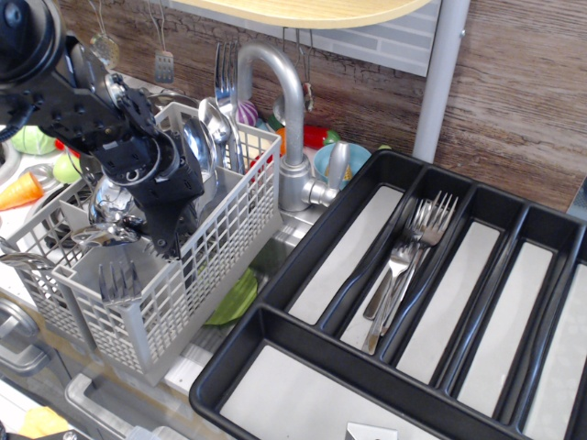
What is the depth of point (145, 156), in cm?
35.4
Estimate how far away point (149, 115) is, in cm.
35.4
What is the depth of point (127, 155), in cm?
34.6
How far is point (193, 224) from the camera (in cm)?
44.9
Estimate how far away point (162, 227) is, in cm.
39.6
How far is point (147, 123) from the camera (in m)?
0.34
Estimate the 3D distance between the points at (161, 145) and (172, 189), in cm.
3.4
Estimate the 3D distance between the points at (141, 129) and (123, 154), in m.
0.03
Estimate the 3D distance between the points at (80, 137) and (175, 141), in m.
0.06
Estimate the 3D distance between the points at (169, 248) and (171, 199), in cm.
3.7
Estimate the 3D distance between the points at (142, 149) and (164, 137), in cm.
2.7
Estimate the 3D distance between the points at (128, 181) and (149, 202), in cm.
4.0
